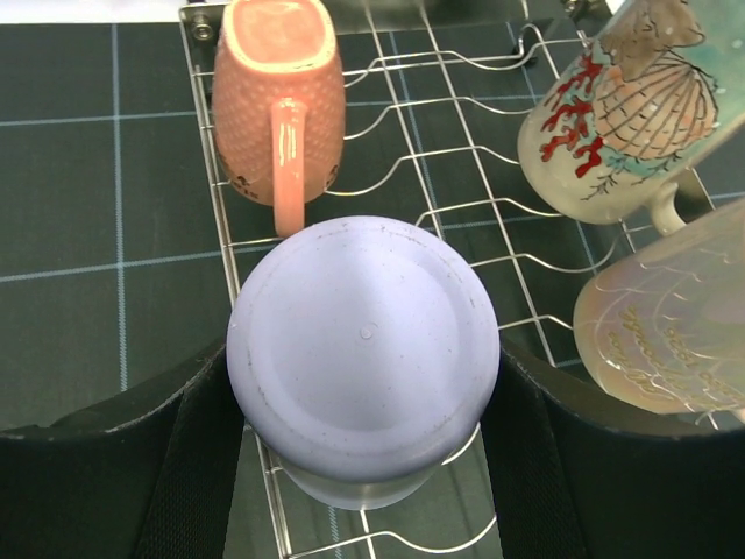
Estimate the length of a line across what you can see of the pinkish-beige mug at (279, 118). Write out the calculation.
Physical size ≈ 5.9 cm
Opposite edges: (214, 118), (343, 118)
Apparent size = 343 − 214 = 129 px
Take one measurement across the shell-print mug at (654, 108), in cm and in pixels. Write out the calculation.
Physical size ≈ 8.0 cm
Opposite edges: (574, 61), (716, 145)
Apparent size = √((716 − 574)² + (145 − 61)²) = 165 px
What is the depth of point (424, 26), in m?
0.323
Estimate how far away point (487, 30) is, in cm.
39.0
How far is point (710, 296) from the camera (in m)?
0.172
